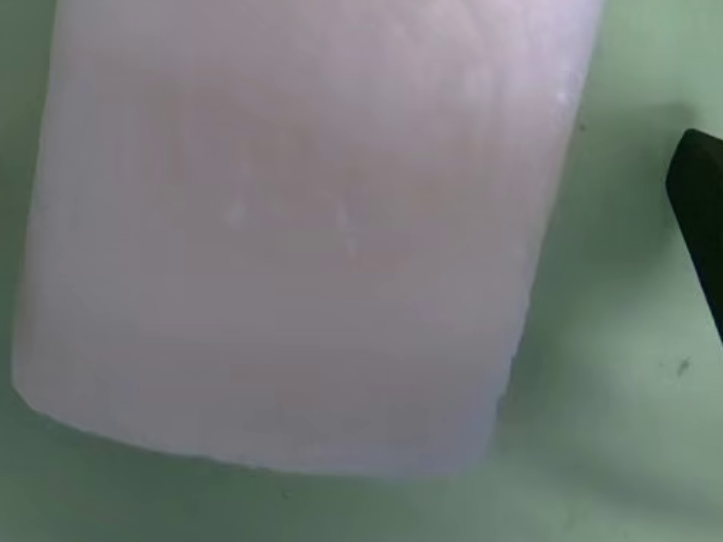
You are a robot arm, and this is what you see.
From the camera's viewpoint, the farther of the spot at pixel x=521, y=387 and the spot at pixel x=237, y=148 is the spot at pixel x=521, y=387.
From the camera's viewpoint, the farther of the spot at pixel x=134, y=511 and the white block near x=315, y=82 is the spot at pixel x=134, y=511.
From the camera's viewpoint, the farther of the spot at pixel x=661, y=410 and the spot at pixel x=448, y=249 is the spot at pixel x=661, y=410.
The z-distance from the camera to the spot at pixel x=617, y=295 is 145 mm.
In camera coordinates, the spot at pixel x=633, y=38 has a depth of 138 mm.
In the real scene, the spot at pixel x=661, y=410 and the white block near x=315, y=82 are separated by 81 mm, point to point.
